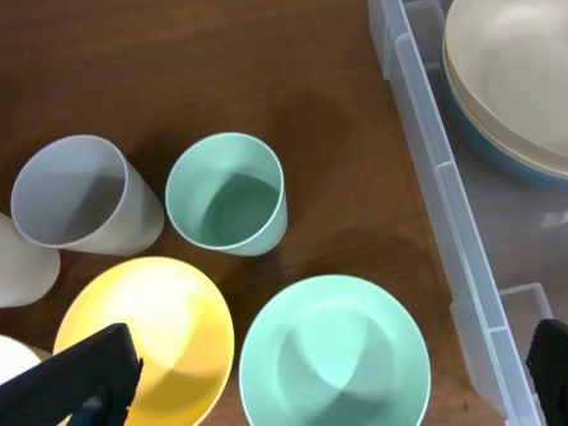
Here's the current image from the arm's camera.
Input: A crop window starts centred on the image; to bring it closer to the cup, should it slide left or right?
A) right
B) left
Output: B
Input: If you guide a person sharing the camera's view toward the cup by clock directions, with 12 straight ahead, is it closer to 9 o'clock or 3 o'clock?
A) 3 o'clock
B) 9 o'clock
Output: B
